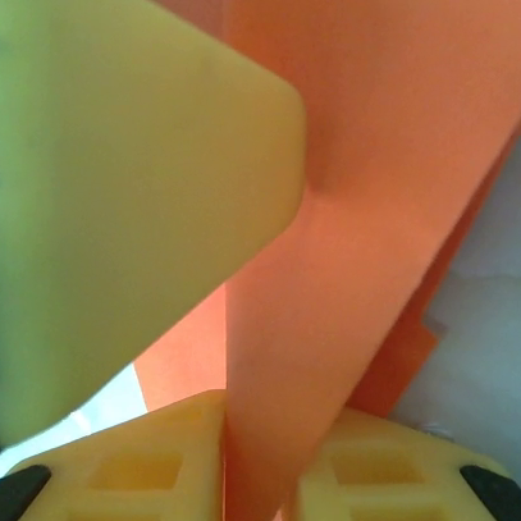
Does the thin bright orange paper sheet at (x=417, y=26) lie on the left-hand or right-hand side of the gripper?
Confirmed: right.
In gripper-forward terms, how far away is the thin bright orange paper sheet at (x=417, y=26) from the tips in centimeters?
It's 0.5 centimeters.
To center the gripper's aim on the thin bright orange paper sheet at (x=417, y=26), which vertical direction in the camera picture?
Shift up.
